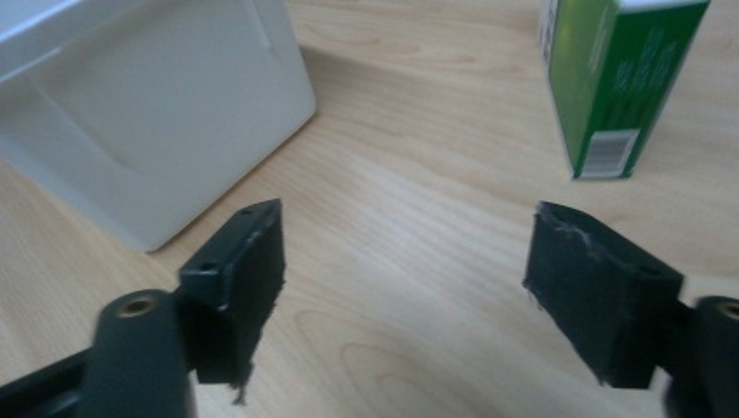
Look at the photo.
What is the distance between the camera and the green box in mm? No need to be exact. Write numbers in words.
Answer: one hundred fifty-four millimetres
